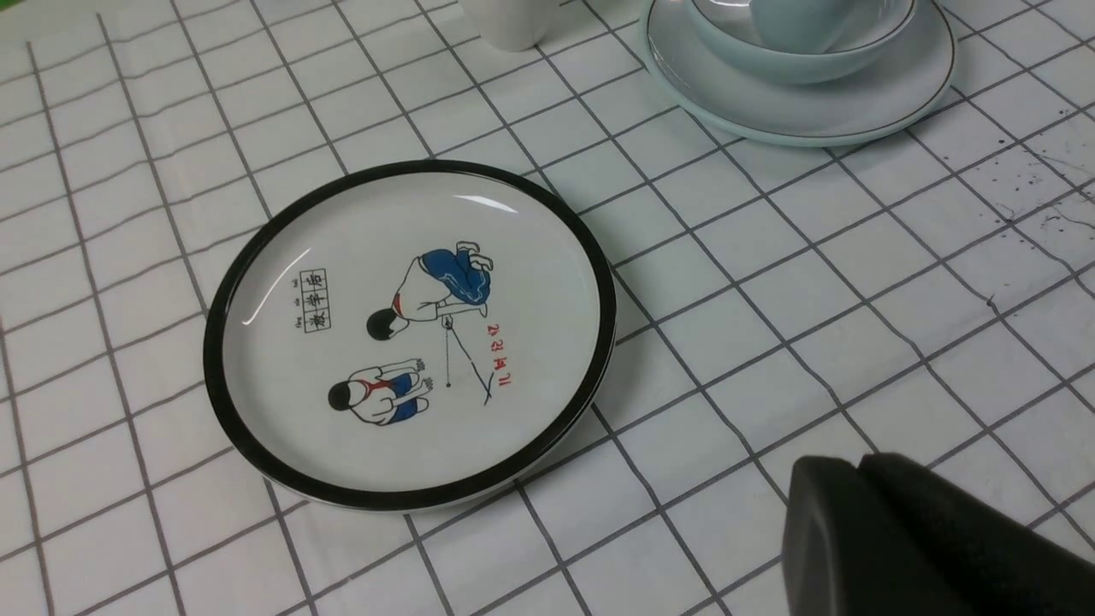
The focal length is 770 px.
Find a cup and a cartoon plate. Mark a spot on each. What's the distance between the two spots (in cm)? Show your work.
Cup: at (507, 35), depth ≈ 47.6 cm
Cartoon plate: at (412, 313), depth ≈ 37.7 cm
Offset across the image ≈ 17.6 cm
Depth offset = 47.6 − 37.7 = 9.9 cm
Straight-line distance = √(offset across the image² + depth offset²) = √(17.6² + 9.9²) = 20.2 cm
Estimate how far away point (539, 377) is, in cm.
35.3
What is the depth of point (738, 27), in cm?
47.9
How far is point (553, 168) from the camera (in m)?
0.433
